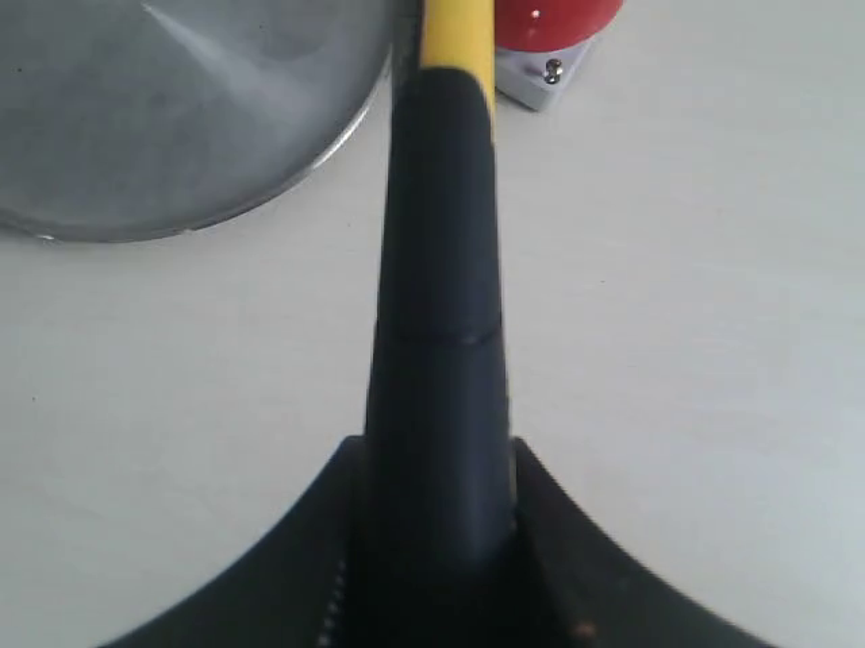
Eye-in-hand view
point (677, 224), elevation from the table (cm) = 0.0
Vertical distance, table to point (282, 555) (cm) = 21.8
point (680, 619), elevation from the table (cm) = 23.0
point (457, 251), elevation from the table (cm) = 21.5
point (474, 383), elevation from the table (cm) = 21.6
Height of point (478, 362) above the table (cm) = 21.6
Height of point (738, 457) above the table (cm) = 0.0
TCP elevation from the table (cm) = 17.2
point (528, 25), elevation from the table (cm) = 4.5
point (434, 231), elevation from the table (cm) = 21.4
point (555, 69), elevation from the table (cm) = 3.0
